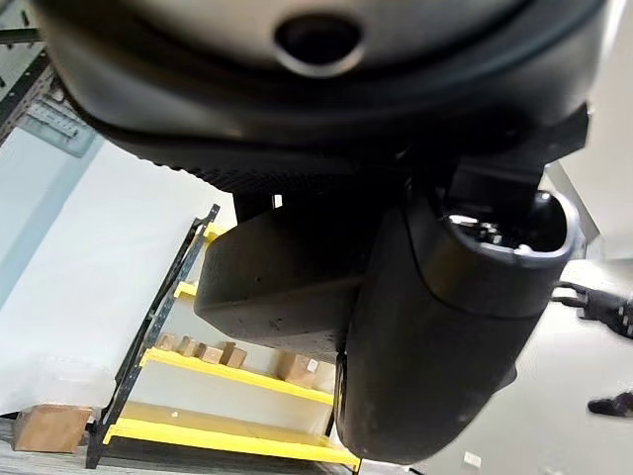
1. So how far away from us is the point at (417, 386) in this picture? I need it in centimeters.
8.6 cm, roughly.
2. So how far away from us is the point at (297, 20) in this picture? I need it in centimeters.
5.2 cm, roughly.
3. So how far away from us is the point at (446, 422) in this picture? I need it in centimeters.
9.5 cm, roughly.
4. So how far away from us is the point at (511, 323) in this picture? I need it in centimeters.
6.9 cm, roughly.
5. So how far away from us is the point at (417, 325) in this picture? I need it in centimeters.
7.5 cm, roughly.
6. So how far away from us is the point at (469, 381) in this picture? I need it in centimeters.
8.2 cm, roughly.
